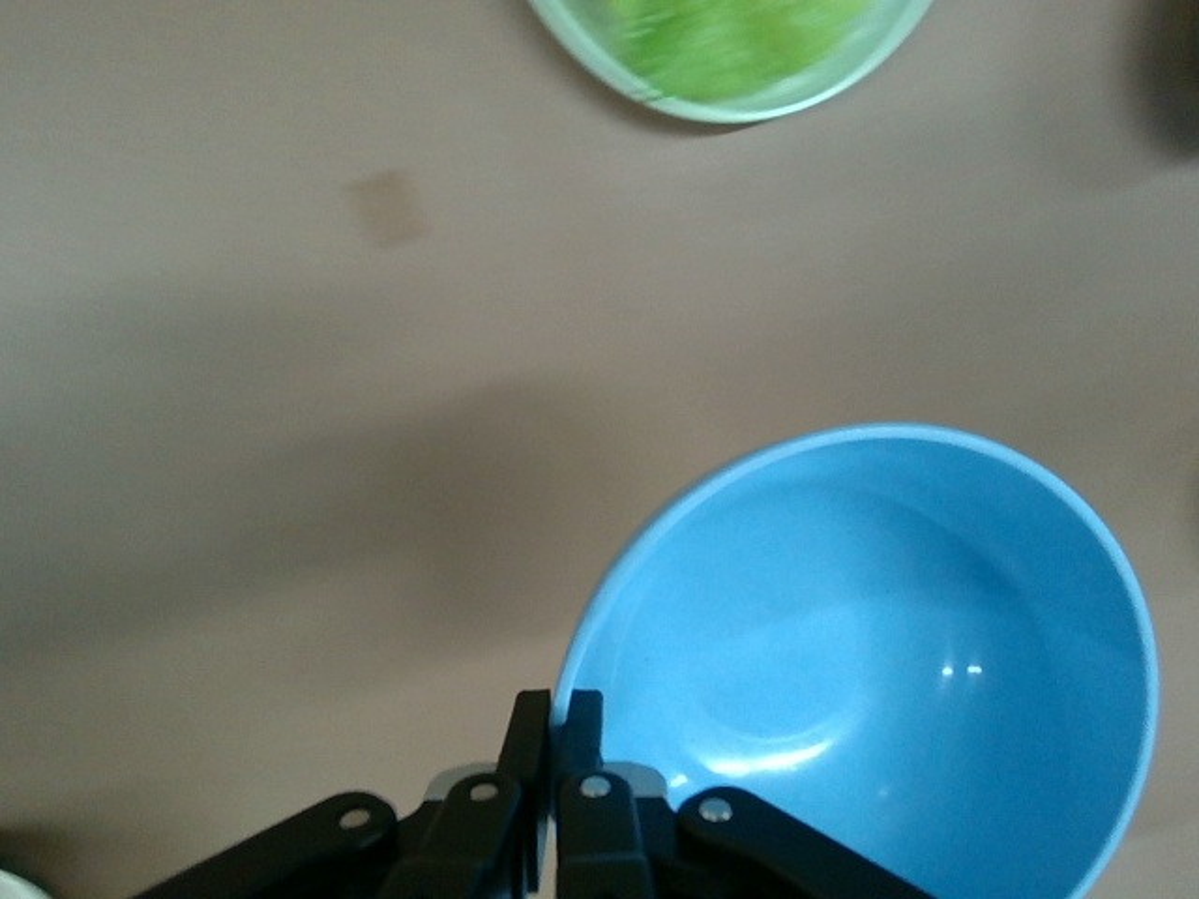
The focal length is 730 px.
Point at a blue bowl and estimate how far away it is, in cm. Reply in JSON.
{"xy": [881, 628], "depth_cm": 18.7}
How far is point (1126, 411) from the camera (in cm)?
43.9
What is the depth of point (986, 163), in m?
0.368
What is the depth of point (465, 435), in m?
0.359
